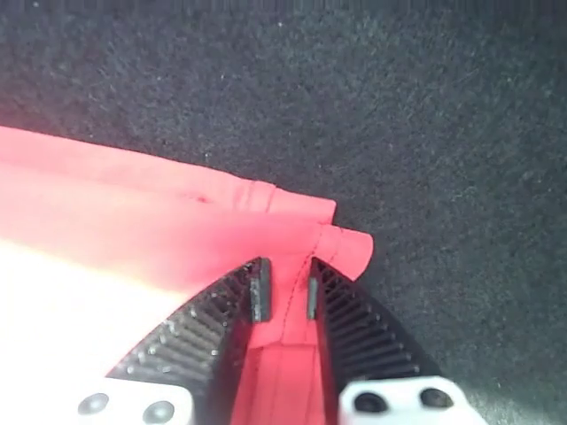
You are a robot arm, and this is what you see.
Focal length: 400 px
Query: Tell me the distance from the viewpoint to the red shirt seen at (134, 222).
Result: Around 0.131 meters
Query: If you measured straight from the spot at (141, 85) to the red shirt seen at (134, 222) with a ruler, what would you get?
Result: Around 0.045 meters
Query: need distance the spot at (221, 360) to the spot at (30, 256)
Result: Around 0.084 meters
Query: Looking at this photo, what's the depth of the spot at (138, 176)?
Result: Around 0.132 meters
